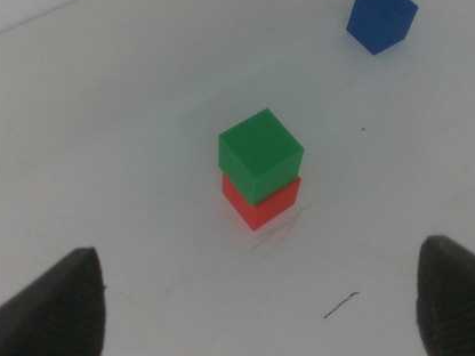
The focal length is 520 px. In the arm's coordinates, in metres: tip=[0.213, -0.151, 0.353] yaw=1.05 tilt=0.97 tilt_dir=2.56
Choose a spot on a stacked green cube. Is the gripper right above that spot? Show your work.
Stacked green cube: at (262, 151)
Spot straight below the gripper: below the image
Error right in the image ≈ 0.024 m
Error up in the image ≈ 0.188 m
Image right, in the arm's axes = (cos(yaw), sin(yaw)) = (cos(1.05), sin(1.05)) = (0.498, 0.867)
Image up, in the arm's axes = (-sin(yaw), cos(yaw)) = (-0.867, 0.498)
Move = error right × image right + error up × image up = 0.024 × (0.498, 0.867) + 0.188 × (-0.867, 0.498) = (-0.151, 0.114) m
Goal = tip + move = (0.213, -0.151) + (-0.151, 0.114) = (0.062, -0.037) m
Distance to move = √((-0.151)² + 0.114²) = 0.189 m
Lined up (within 0.02 m)? 0.189 ≥ 0.02, so no
